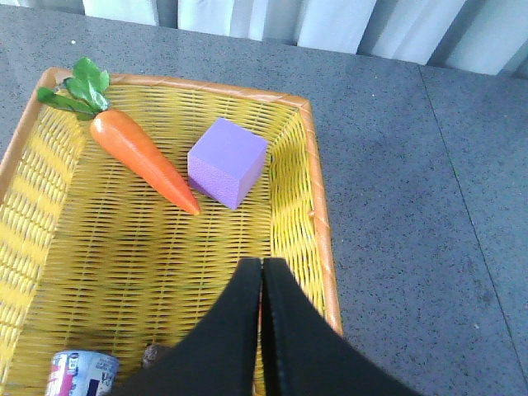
the yellow basket or the small can nearer to camera
Answer in JSON.
Answer:
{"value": "small can"}
Is the breadth of the purple cube smaller than 0.04 m? Answer in JSON.
Answer:
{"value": false}
How far back from the lens is the purple cube? [m] Answer in JSON.
Answer:
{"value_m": 0.396}
What's the range from the camera to the carrot at (118,134)? [m] Answer in JSON.
Answer:
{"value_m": 0.402}
